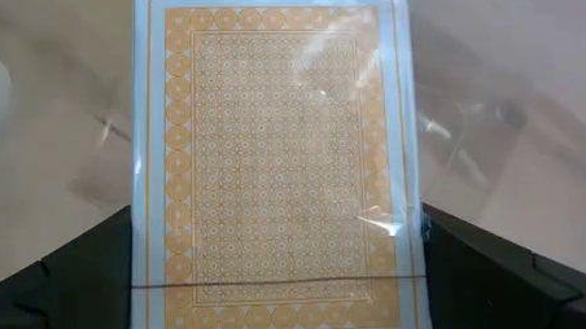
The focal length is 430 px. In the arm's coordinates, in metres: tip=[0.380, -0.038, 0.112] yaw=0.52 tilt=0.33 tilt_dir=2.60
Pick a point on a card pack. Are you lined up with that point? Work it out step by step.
Card pack: pixel (275, 165)
Going straight down, the gripper lands at: (284, 227)
Gap right in the picture ~ 0.000 m
Gap up in the picture ~ 0.017 m
Picture right, in the arm's axes = (cos(yaw), sin(yaw)) = (cos(0.52), sin(0.52)) = (0.868, 0.497)
Picture up, in the arm's axes = (-sin(yaw), cos(yaw)) = (-0.497, 0.868)
Move = gap right * picture right + gap up * picture up = 0.000 * (0.868, 0.497) + 0.017 * (-0.497, 0.868) = (-0.008, 0.015) m
New position = tip + move = (0.380, -0.038) + (-0.008, 0.015) = (0.372, -0.023) m
Length of the move = sqrt((-0.008)**2 + 0.015**2) = 0.017 m
Lined up (within 0.02 m)? 0.017 < 0.02, so yes
